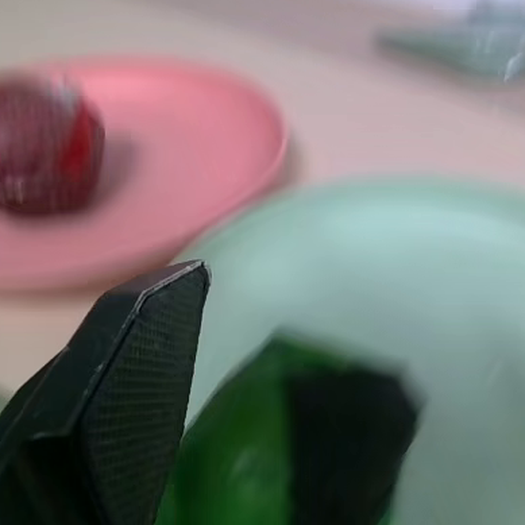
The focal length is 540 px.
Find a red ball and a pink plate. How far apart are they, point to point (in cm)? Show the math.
Red ball: at (27, 138), depth ~ 20.8 cm
Pink plate: at (159, 199), depth ~ 24.2 cm
Offset in the image plane ~ 4.6 cm
Depth offset = 24.2 - 20.8 = 3.4 cm
Straight-line distance = sqrt(offset in the image plane**2 + depth offset**2) = sqrt(4.6**2 + 3.4**2) = 5.7 cm
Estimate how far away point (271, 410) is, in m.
0.120
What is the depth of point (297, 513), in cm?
10.8
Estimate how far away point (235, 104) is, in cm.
29.6
